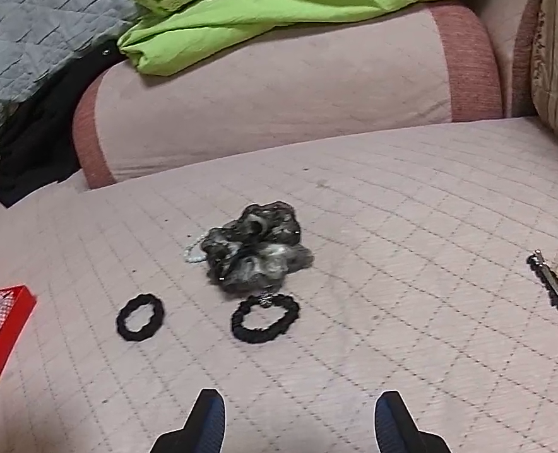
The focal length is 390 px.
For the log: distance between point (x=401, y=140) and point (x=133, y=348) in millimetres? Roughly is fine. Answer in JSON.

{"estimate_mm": 445}

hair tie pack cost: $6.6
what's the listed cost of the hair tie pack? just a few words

$6.6 per pack

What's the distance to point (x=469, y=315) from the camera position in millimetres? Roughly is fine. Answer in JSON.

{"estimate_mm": 266}

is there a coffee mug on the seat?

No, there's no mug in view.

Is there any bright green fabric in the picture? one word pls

Yes

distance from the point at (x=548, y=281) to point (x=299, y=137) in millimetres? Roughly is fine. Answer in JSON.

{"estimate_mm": 455}

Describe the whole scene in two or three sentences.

A pale pink quilted surface, likely a sofa seat, holds two black hair-tie-like rings and a shiny dark grey ruffled item, with part of a dark item at the right edge. Behind them is a pink padded backrest with bright green fabric draped over it, plus grey quilted and black fabric at the upper left. Two dark gripper fingertips show at the bottom and a red-edged object pokes in from the left.

